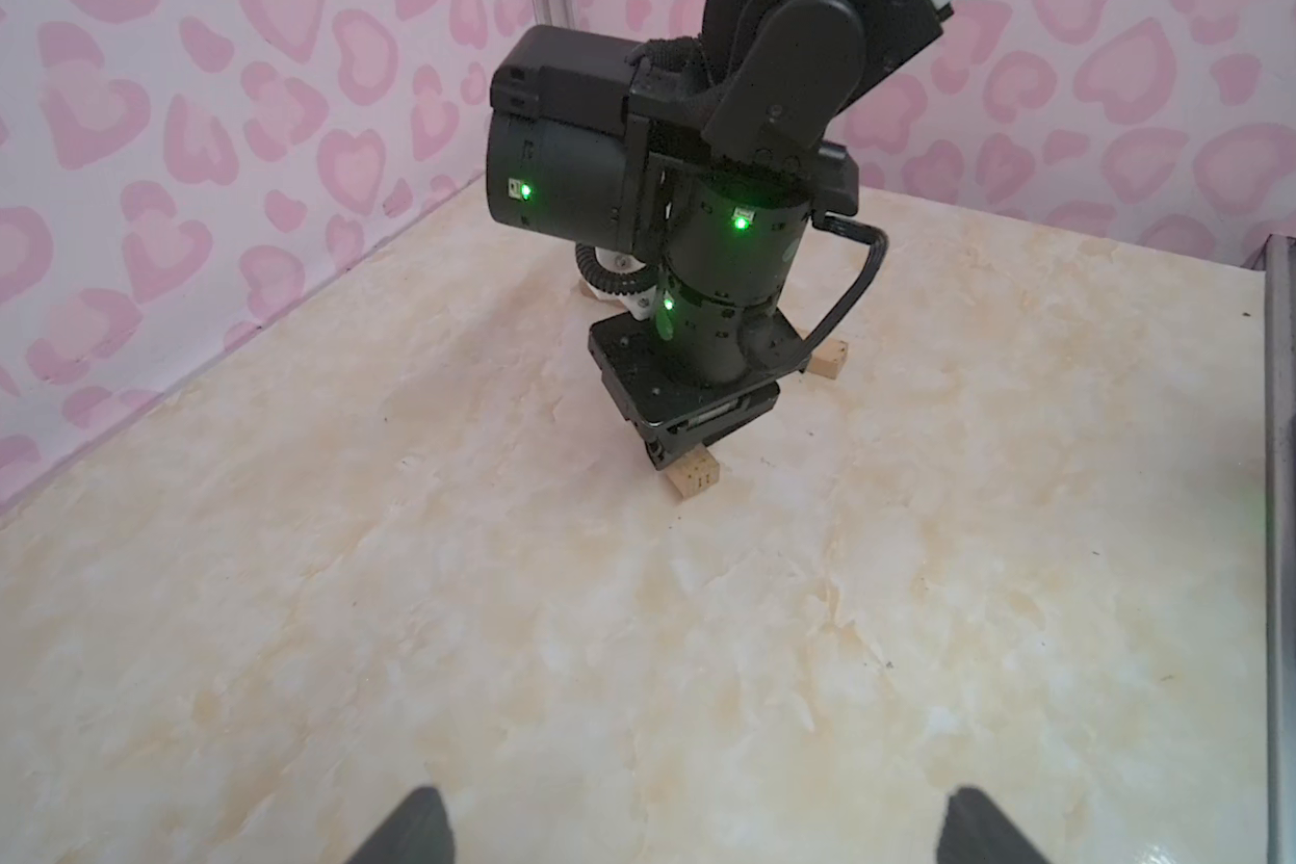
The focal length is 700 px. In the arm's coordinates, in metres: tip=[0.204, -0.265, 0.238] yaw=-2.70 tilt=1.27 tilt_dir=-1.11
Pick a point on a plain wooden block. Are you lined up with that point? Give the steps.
Plain wooden block: at (698, 483)
Going straight down, the gripper lands: below the image
Offset right in the image ≈ -0.011 m
Offset up in the image ≈ 0.254 m
Image right, in the arm's axes = (cos(yaw), sin(yaw)) = (cos(-2.70), sin(-2.70)) = (-0.904, -0.427)
Image up, in the arm's axes = (-sin(yaw), cos(yaw)) = (0.427, -0.904)
Move = offset right × image right + offset up × image up = -0.011 × (-0.904, -0.427) + 0.254 × (0.427, -0.904) = (0.118, -0.225) m
New position = tip + move = (0.204, -0.265) + (0.118, -0.225) = (0.322, -0.490) m
Length of the move = √(0.118² + (-0.225)²) = 0.254 m
Lined up (within 0.02 m)? 0.254 ≥ 0.02, so no
